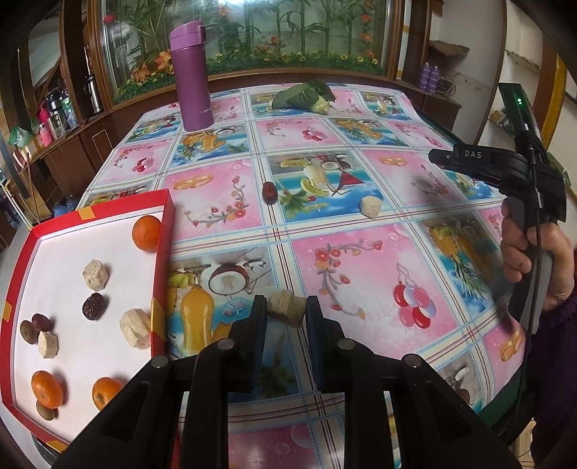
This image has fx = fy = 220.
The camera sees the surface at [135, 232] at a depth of 16.8cm.
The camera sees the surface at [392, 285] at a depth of 17.4cm.
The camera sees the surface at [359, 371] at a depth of 6.2cm.
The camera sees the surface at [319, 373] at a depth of 6.9cm.
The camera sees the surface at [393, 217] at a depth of 22.5cm.
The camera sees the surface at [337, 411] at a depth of 11.4cm.
